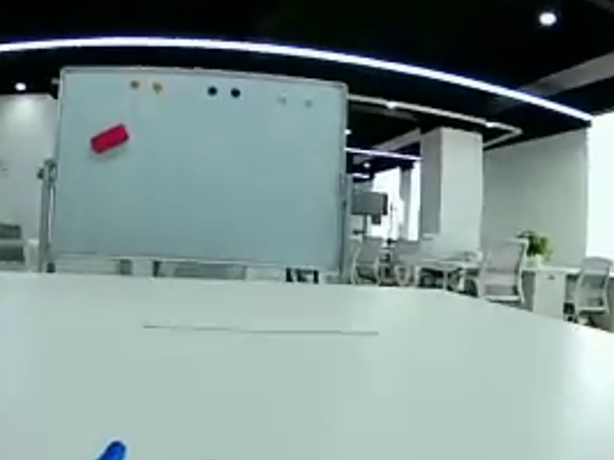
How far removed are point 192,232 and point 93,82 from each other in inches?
21.84

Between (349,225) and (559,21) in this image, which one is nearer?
(349,225)

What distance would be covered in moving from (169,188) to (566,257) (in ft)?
18.991

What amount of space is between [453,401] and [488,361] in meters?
0.148

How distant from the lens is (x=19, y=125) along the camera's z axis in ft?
15.122

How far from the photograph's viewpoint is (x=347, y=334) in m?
0.587

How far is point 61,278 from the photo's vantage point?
0.972 metres

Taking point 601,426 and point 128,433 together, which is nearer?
point 128,433

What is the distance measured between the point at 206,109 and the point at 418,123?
19.214ft

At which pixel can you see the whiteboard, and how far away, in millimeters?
[199, 174], 1396 millimeters

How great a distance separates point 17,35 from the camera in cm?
389.8

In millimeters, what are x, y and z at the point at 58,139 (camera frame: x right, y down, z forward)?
(-721, -286, 1295)

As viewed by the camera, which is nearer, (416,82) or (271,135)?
(271,135)

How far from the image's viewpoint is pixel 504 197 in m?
6.928

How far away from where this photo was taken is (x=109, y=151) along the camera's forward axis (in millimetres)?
1332

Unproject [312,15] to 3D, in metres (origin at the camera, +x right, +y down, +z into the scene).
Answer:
(0.119, -1.976, 4.188)

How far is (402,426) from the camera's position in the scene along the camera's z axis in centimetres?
29.3

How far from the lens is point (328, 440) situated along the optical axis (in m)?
0.265
